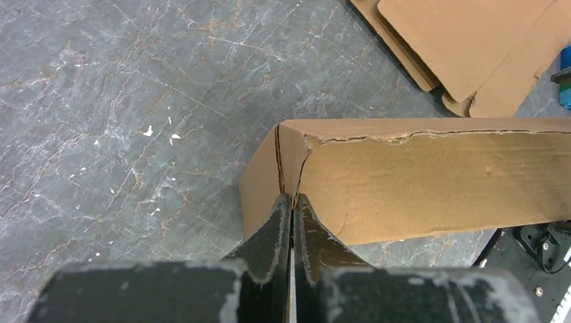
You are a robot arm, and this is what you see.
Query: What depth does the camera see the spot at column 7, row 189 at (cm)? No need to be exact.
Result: 29 cm.
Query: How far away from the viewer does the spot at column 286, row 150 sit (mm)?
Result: 165 mm.
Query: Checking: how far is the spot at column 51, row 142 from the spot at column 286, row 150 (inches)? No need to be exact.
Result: 10 in.
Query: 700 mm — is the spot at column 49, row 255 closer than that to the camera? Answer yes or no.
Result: Yes.
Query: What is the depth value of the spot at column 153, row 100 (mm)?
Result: 329 mm.
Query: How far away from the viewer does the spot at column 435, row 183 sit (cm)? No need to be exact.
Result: 18 cm.
